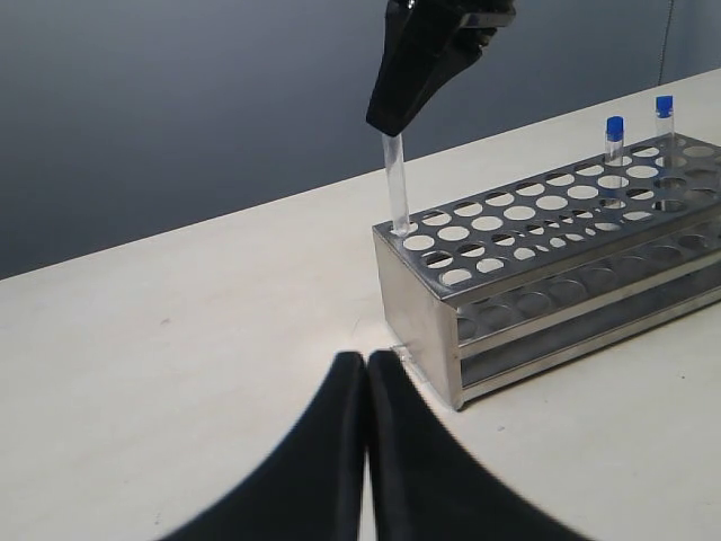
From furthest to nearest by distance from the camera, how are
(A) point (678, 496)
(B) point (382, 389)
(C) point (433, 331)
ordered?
(C) point (433, 331) → (A) point (678, 496) → (B) point (382, 389)

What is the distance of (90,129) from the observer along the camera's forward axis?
0.887m

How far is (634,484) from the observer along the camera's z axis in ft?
0.976

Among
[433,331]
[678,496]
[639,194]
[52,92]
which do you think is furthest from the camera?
[52,92]

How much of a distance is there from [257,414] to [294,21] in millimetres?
718

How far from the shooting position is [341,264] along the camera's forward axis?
0.547 meters

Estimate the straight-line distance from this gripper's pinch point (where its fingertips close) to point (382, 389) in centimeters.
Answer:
2.4

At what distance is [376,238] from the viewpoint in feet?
1.339

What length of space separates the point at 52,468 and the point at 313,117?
28.71 inches

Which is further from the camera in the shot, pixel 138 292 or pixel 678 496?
pixel 138 292

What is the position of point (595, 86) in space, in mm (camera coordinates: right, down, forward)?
(491, -330, 1159)

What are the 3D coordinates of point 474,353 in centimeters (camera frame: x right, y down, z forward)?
(7.2, 6.7, 34.5)

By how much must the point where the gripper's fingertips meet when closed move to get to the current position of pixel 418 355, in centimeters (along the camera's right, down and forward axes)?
(4.1, 4.6, 27.3)

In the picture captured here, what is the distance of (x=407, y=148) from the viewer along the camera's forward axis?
1.067 metres

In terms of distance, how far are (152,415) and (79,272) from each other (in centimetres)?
28.6

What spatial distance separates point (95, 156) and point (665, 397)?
2.831ft

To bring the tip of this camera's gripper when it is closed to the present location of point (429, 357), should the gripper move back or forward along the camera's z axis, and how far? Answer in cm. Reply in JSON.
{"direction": "forward", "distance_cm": 25.0}

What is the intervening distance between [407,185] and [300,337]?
301 mm

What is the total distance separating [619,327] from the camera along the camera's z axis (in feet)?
1.255

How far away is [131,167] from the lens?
92.4cm

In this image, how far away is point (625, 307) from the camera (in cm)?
38.4

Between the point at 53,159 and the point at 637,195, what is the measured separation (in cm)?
84.8

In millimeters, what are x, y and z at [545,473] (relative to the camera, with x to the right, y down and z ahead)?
(104, 127, 312)

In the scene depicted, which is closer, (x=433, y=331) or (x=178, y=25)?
(x=433, y=331)

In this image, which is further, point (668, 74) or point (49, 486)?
point (668, 74)

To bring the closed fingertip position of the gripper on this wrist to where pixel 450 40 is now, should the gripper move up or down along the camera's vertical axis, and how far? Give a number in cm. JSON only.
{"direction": "up", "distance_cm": 14.2}

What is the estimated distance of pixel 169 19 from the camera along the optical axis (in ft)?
2.811
